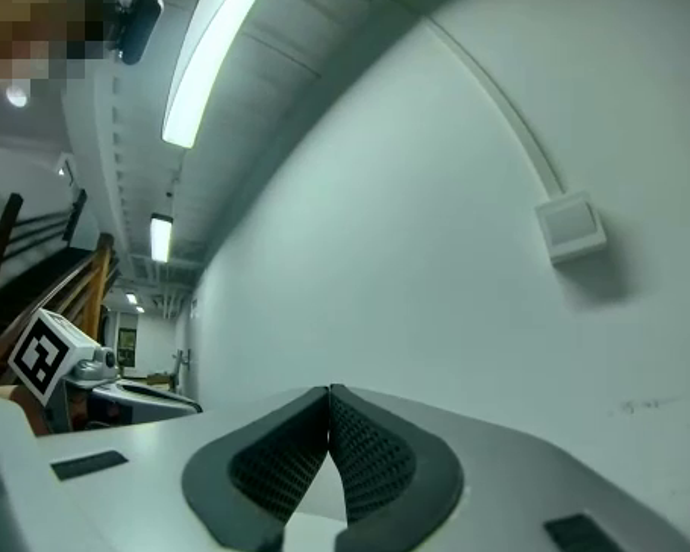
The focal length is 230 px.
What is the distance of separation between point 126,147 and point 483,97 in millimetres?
2202

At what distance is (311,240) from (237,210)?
4.426 ft

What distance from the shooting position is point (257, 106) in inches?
46.74

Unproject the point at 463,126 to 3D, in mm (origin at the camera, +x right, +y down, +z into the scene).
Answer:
(265, -327, 429)

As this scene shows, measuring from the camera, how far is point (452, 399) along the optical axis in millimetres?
375

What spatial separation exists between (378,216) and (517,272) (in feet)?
1.172

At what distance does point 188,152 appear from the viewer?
1.404m

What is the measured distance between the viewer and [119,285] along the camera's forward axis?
9.366ft

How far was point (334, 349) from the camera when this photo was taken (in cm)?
63.6

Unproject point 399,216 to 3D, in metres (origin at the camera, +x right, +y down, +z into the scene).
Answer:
(0.132, -0.143, 0.537)

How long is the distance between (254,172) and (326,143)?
106.0cm

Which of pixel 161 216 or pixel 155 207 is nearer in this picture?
pixel 161 216

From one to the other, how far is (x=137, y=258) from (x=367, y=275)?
366.1cm

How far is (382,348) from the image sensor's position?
514 millimetres

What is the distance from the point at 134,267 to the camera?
2.752 m

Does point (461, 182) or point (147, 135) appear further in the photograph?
point (147, 135)

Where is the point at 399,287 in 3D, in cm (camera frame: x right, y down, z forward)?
(12.2, 2.5, 50.9)

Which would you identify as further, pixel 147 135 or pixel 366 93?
pixel 147 135

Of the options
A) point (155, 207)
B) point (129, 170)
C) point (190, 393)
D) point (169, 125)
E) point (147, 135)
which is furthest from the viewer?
point (190, 393)

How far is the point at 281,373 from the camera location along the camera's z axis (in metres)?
0.834

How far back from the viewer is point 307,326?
2.481 feet

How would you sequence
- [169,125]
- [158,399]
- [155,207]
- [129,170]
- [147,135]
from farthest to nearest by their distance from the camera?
1. [155,207]
2. [129,170]
3. [147,135]
4. [169,125]
5. [158,399]

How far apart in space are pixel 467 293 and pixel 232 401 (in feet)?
4.750
